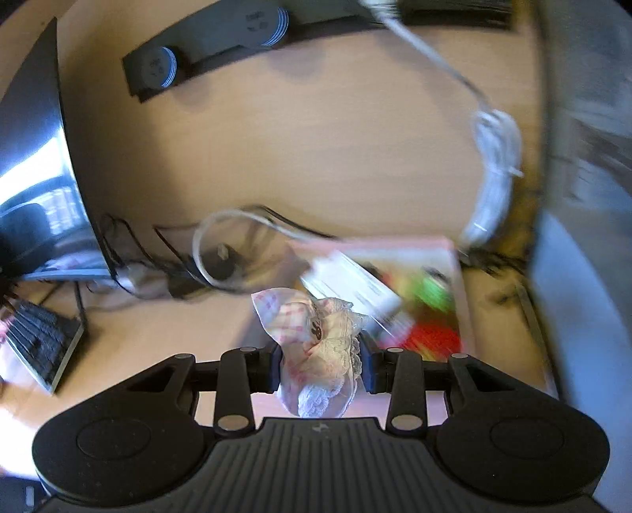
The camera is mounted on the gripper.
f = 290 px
Q1. If I'm looking through this camera, how far away is the spot at <470, 238>?
A1. 12.4 in, roughly.

Q2. Let me know the depth of the spot at <367, 171>.
A2. I'd estimate 12.8 in.

Q3. Point to the black power strip.
A3. <221, 51>

Q4. Where in the image do you see the box, and how far from the camera (in inches)?
A4. <450, 253>, 10.9 in

